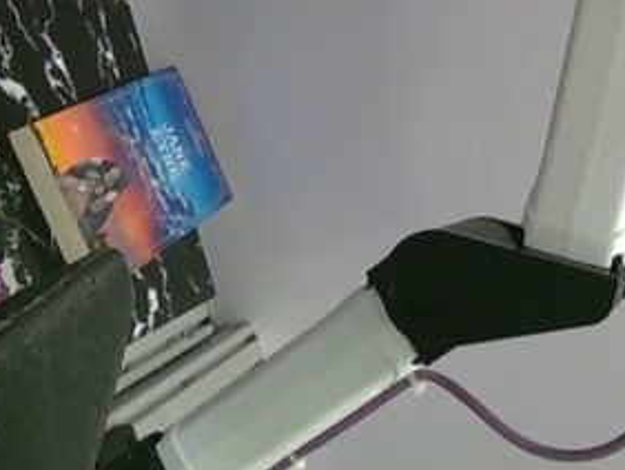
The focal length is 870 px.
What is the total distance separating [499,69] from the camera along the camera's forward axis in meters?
0.743

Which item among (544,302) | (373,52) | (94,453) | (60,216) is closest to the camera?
(94,453)

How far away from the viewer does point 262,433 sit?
1.762 feet

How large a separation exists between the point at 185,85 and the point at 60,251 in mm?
240

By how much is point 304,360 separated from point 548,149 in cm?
18.9

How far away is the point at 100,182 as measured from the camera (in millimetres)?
739

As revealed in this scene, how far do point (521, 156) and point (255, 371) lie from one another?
1.119ft

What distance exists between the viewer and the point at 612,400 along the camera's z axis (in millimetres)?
782

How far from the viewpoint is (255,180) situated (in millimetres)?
878

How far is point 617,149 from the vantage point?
1.381 feet

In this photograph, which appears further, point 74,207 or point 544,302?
point 74,207

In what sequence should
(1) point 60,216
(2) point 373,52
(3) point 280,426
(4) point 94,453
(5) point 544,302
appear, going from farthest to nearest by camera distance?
(2) point 373,52 → (1) point 60,216 → (3) point 280,426 → (5) point 544,302 → (4) point 94,453

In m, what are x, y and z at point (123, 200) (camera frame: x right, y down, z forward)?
(-0.160, -0.031, 0.757)

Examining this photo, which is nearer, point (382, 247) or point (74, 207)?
point (74, 207)

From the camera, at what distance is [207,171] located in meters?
0.861

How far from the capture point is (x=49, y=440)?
0.392 feet

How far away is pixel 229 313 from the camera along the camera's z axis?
93.6cm

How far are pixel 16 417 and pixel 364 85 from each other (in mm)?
716

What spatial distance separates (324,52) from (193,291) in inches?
10.39

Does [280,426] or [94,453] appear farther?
[280,426]

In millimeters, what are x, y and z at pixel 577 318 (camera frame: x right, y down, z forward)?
(135, 42, 432)

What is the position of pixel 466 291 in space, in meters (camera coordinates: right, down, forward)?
(0.081, 0.029, 0.453)

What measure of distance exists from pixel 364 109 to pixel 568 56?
386 millimetres
